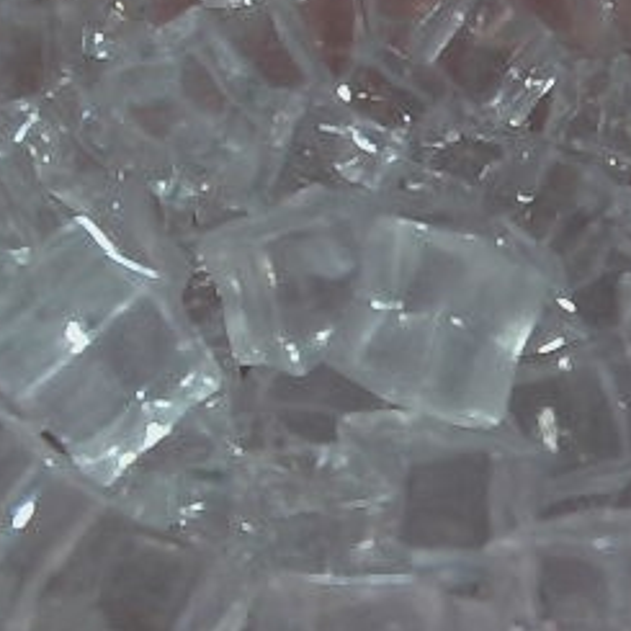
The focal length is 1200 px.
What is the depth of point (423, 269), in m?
0.173
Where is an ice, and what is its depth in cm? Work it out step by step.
Pixel: (436, 323)
Endpoints: (409, 406), (468, 235)
Size in the image = √((468 − 409)² + (406 − 235)²) = 181 px
True size ≈ 2.6 cm
Depth = focal length × true size ÷ size in the image = 1200 × 2.6 ÷ 181 = 17.2 cm
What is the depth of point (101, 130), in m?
0.193
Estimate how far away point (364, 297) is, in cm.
17.2
